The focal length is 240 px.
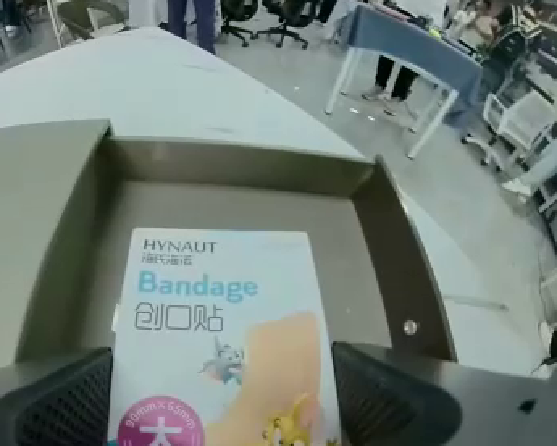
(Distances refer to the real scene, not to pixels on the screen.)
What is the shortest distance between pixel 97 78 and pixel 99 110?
0.087 m

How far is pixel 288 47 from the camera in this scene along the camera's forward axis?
263.6cm

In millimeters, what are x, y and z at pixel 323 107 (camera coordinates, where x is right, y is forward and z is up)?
(379, 1868, 911)

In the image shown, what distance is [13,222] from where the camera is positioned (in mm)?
63

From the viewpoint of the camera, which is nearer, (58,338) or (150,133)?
(58,338)

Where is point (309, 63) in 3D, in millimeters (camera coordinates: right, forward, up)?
(387, 2422, 1710)

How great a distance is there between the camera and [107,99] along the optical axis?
0.207 metres

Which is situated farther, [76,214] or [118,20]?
[118,20]

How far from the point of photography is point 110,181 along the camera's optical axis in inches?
5.07

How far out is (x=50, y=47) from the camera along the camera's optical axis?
5.090ft

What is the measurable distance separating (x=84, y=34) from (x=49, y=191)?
1.949m

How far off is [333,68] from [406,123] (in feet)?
3.372

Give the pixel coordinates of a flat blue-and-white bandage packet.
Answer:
(226, 380)

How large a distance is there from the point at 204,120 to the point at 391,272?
0.653ft

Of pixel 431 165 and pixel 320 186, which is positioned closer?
pixel 320 186

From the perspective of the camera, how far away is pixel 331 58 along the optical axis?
269.7 cm

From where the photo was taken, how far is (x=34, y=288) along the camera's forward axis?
0.180 ft

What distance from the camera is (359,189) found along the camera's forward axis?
17.2 cm
